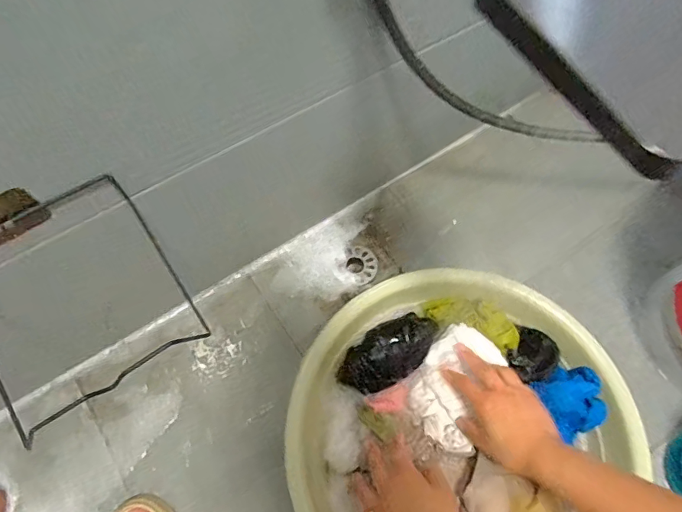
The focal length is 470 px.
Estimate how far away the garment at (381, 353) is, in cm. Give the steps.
Opposite edges: (348, 386), (430, 318)
Real span ~ 14.0 cm
Span in the image = sqrt((430 - 348)**2 + (386 - 318)**2) = 107 px
Distance = focal length * real span / span in the image = 470 * 14.0 / 107 = 61.5 cm
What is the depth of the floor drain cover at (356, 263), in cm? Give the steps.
Opposite edges: (335, 263), (379, 263)
Real span ~ 7.5 cm
Span in the image = 379 - 335 = 44 px
Distance = focal length * real span / span in the image = 470 * 7.5 / 44 = 80.1 cm
